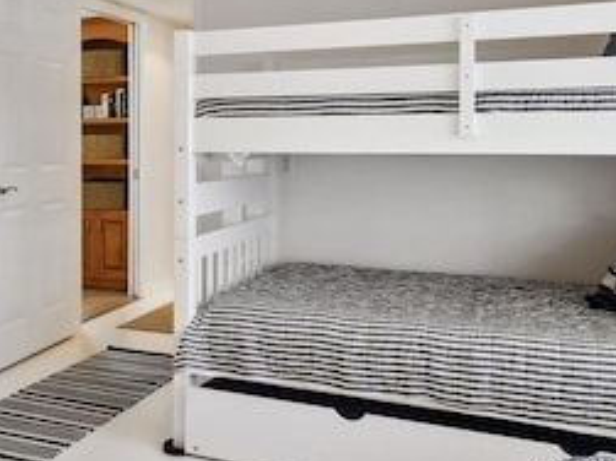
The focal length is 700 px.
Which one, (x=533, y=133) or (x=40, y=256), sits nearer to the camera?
(x=533, y=133)

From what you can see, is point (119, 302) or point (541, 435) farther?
point (119, 302)

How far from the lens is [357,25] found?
2300 mm

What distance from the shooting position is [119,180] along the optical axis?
17.3 feet

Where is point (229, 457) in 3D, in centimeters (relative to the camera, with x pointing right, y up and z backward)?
(-28, -75, -250)

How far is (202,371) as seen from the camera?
251cm

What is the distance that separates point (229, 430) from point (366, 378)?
0.54m

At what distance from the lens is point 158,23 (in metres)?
4.90

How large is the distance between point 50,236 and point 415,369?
2282 millimetres

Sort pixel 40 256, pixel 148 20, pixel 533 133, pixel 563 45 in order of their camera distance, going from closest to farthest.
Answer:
1. pixel 533 133
2. pixel 563 45
3. pixel 40 256
4. pixel 148 20

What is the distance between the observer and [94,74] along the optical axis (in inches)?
214

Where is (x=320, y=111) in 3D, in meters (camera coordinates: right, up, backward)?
(0.03, 0.41, -2.38)

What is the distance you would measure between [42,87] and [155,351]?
1.53 m

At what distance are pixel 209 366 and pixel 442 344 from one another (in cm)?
78

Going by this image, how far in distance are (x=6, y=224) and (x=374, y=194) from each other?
71.0 inches

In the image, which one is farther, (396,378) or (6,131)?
(6,131)

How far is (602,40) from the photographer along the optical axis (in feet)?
9.92

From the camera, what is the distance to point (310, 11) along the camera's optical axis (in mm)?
3431

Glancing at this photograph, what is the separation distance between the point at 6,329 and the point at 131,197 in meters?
1.74

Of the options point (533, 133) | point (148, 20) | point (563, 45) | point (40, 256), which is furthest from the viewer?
point (148, 20)

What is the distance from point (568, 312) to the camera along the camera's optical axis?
8.25 feet

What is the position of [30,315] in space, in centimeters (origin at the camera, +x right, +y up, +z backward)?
(-144, -43, -357)

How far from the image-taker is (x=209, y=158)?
280 cm
